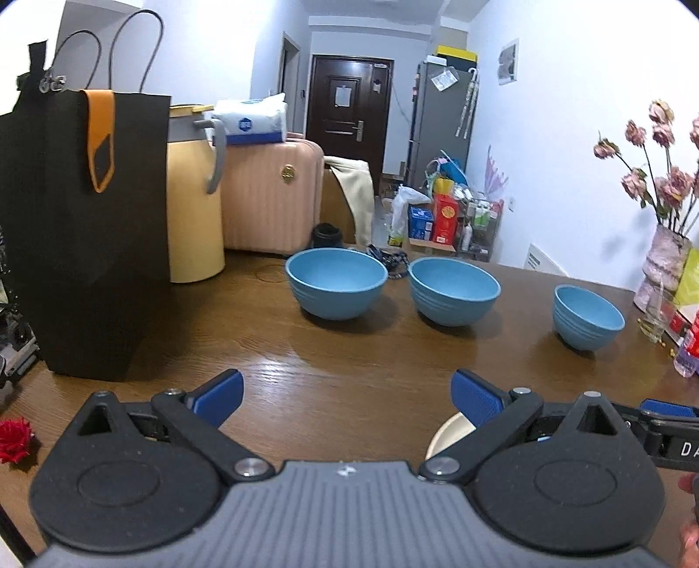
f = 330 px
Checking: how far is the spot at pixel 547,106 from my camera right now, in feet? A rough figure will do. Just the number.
5

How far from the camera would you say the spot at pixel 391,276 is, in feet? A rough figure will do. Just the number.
2

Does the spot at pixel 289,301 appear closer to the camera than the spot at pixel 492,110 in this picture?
Yes.

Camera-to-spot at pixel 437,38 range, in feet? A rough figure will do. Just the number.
10

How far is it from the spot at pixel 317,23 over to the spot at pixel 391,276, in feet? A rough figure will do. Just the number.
16

